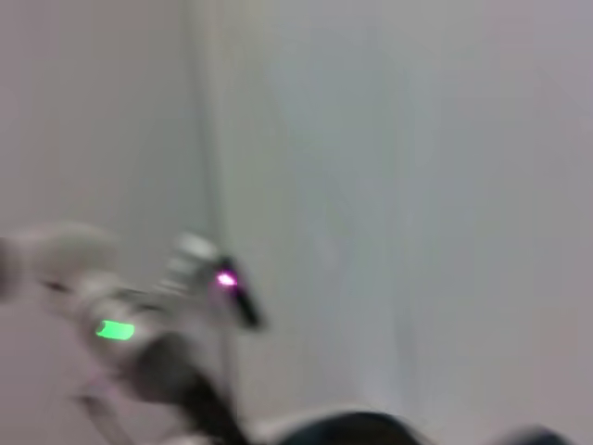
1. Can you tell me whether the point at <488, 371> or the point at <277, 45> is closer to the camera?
The point at <488, 371>
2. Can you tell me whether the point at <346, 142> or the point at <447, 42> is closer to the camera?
The point at <447, 42>
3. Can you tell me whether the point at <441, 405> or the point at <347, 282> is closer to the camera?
The point at <441, 405>
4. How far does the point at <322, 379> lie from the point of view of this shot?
114.6 cm
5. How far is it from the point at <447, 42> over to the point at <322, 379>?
72.0 cm
